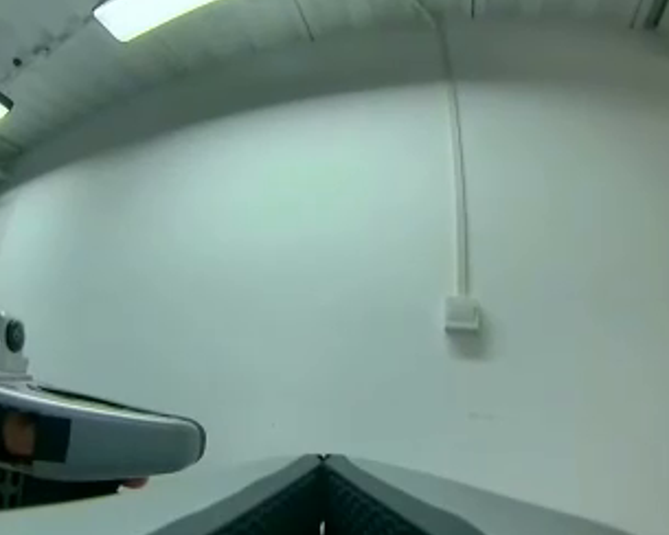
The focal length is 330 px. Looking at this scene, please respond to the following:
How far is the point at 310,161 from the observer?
1.20 m

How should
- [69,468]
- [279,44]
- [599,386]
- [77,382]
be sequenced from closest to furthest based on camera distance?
1. [69,468]
2. [599,386]
3. [77,382]
4. [279,44]

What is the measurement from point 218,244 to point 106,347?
698 mm

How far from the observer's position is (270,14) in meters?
1.32

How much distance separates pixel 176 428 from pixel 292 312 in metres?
0.91

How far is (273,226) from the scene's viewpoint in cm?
115.9

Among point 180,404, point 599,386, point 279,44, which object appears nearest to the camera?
point 599,386

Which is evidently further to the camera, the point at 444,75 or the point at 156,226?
the point at 156,226

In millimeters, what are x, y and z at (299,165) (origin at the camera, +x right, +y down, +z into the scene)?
(-129, -381, 1211)

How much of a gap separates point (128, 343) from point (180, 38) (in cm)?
149.7

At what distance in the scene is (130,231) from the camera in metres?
1.39

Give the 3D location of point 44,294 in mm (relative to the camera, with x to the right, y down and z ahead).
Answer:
(-1625, 124, 1502)

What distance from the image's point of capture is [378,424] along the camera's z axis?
0.86 meters

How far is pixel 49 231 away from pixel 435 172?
216.4 cm

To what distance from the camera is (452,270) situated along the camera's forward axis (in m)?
0.94

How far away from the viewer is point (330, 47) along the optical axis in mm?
1387

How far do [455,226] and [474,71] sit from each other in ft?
2.21

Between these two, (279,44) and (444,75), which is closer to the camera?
(444,75)

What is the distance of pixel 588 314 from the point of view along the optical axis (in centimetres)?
78.8

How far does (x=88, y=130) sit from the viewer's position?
6.106 ft

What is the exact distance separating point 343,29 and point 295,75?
0.33 metres

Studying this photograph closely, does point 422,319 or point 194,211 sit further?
point 194,211

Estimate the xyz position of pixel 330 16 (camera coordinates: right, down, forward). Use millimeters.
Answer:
(-16, -1140, 1325)
